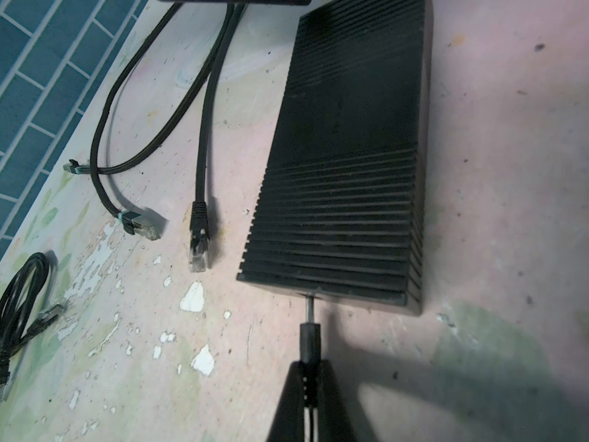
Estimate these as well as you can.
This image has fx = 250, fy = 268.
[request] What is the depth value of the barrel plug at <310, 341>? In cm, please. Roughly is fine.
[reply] 9
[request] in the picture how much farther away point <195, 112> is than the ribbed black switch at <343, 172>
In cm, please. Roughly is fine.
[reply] 14
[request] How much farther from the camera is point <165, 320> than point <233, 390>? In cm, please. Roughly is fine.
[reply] 4
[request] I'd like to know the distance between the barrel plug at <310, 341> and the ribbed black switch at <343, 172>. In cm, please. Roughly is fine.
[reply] 6
